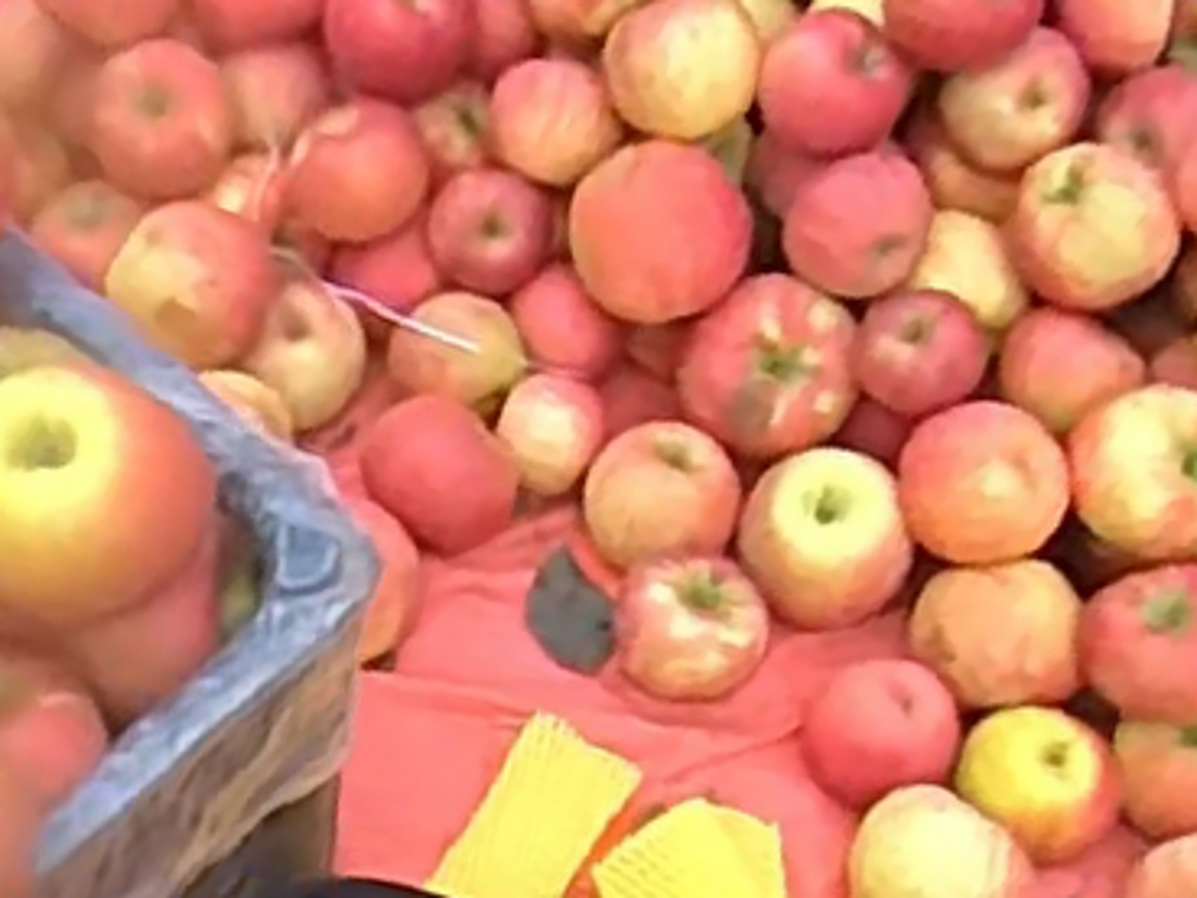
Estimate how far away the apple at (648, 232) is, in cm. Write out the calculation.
Edge pixels: (566, 232), (753, 232)
True size: about 9.4 cm
Size in the image = 753 - 566 = 187 px
Focal length: about 1890 px
Depth = focal length * true size / size in the image = 1890 * 9.4 / 187 = 95.0 cm
